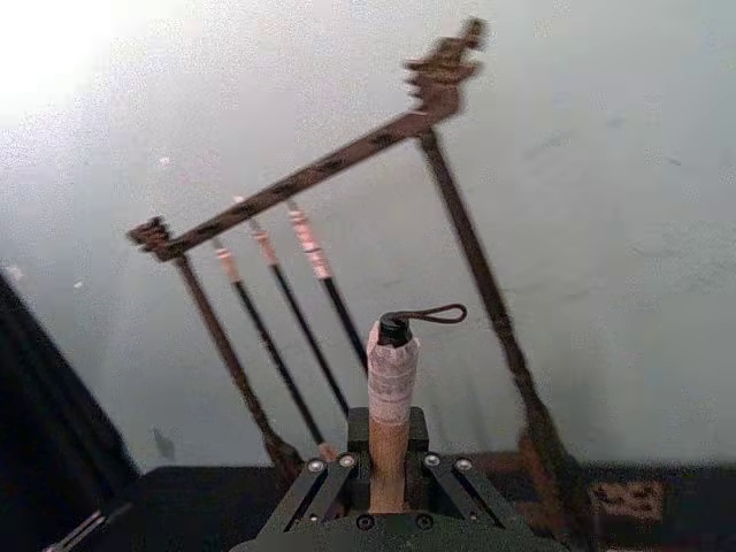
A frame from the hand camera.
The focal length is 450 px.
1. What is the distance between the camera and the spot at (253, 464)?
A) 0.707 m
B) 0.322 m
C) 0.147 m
A
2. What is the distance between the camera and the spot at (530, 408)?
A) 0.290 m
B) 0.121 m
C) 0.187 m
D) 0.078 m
A
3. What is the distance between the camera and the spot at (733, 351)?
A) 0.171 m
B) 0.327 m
B
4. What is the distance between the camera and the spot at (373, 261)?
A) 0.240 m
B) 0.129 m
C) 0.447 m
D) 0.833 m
C
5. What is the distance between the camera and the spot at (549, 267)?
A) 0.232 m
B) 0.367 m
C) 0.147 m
B
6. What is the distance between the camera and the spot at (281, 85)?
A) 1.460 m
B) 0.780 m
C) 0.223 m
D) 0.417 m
D
